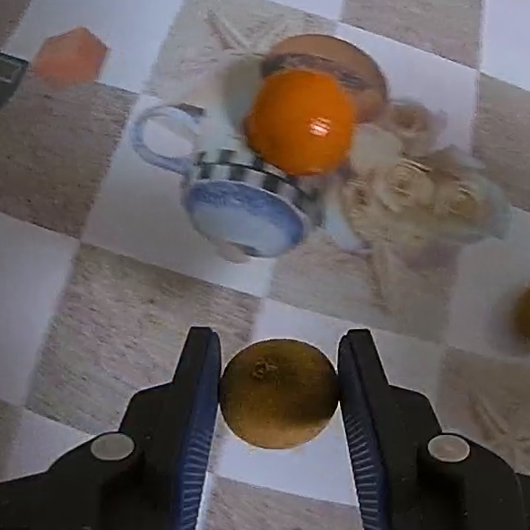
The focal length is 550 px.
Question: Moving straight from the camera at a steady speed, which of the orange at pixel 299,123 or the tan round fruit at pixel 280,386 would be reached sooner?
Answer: The tan round fruit

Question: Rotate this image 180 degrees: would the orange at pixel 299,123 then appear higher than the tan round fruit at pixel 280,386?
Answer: No

